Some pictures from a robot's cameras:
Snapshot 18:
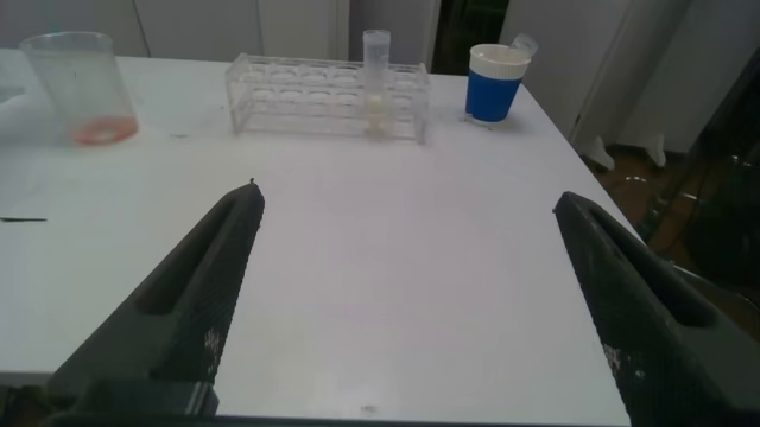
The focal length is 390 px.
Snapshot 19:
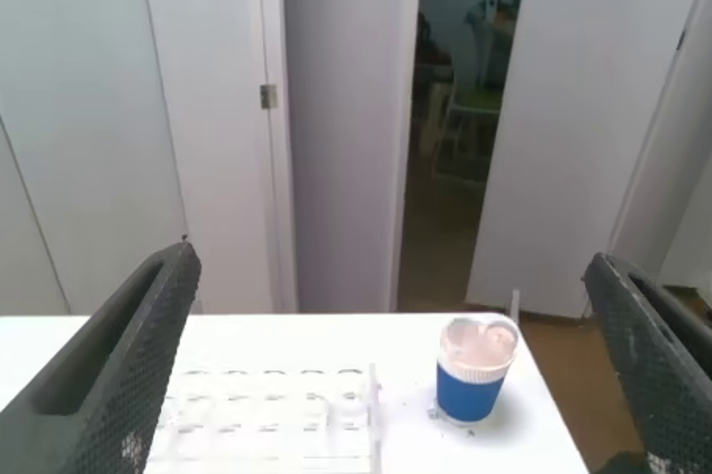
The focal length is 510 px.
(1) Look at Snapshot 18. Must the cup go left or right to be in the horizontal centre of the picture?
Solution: right
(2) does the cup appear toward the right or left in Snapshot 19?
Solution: right
